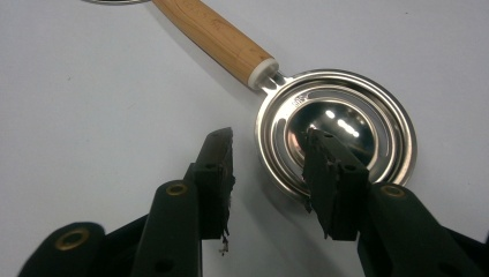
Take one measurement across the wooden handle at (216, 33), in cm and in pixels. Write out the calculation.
Actual size ≈ 2.1 cm
Endpoints: (203, 50), (227, 21)
Size in pixels = √((227 − 203)² + (50 − 21)²) = 38 px
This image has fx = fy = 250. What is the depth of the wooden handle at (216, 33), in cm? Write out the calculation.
Depth = focal length × actual size / size in pixels = 250 × 2.1 / 38 = 13.8 cm
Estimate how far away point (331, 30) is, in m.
0.162
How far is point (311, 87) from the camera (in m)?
0.132
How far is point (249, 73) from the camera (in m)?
0.129
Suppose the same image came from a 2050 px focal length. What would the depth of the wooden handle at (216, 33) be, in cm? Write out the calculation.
Depth = focal length × actual size / size in pixels = 2050 × 2.1 / 38 = 113.3 cm
